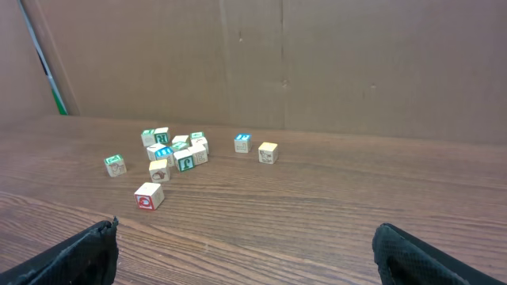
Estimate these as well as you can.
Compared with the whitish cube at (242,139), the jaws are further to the right in the image.
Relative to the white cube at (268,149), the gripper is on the left.
